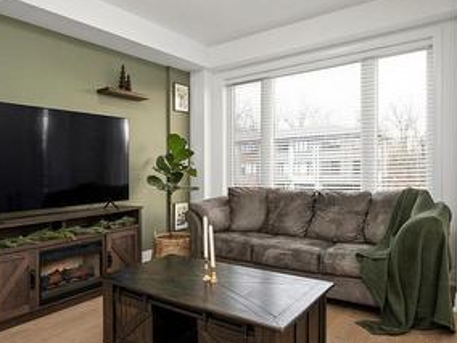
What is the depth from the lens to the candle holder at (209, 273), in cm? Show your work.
Edges: (209, 261), (209, 284)
Physical size parallel to the image plane: about 14.1 cm
Apparent size = 284 - 261 = 23 px
Focal length: about 350 px
Distance from the camera = focal length * physical size / apparent size = 350 * 14.1 / 23 = 214.6 cm
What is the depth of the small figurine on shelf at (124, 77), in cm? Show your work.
Edges: (124, 64), (122, 89)
Physical size parallel to the image plane: about 27.5 cm
Apparent size = sqrt((124 - 122)^2 + (89 - 64)^2) = 25 px
Distance from the camera = focal length * physical size / apparent size = 350 * 27.5 / 25 = 385.0 cm
